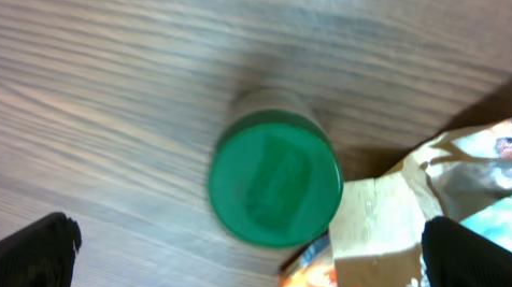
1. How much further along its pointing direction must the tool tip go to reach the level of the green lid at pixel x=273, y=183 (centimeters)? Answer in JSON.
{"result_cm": 6.2}
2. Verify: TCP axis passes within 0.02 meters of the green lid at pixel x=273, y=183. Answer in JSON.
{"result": false}
